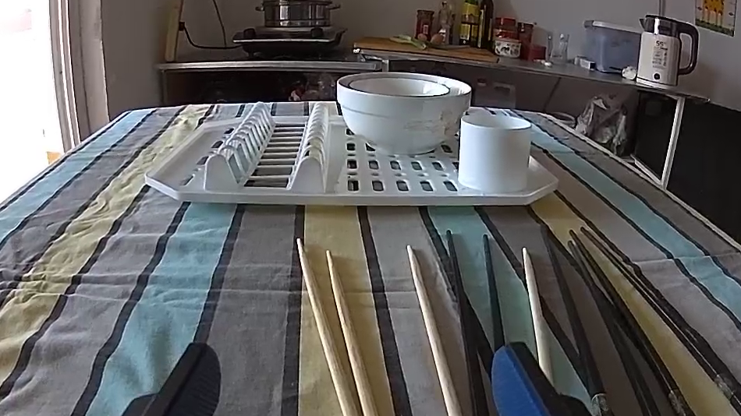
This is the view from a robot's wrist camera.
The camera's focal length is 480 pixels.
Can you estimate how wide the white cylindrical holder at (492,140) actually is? My estimate is 63 mm.
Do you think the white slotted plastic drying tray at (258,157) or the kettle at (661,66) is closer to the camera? Should be the white slotted plastic drying tray.
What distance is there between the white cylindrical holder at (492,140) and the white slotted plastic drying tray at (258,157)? About 243 mm apart.
